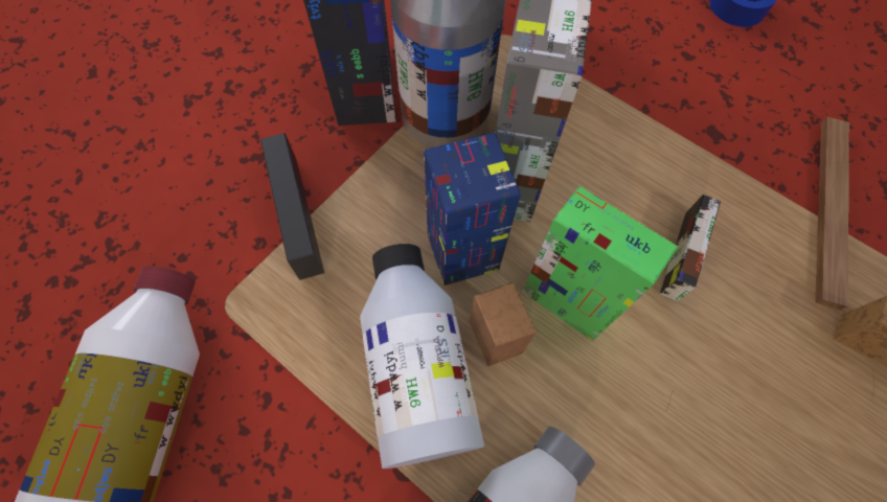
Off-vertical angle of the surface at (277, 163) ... 90 deg
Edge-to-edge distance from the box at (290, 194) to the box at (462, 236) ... 7 cm
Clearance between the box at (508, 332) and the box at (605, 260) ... 2 cm
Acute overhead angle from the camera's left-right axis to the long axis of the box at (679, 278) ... 65 deg
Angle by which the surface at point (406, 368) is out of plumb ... 78 deg
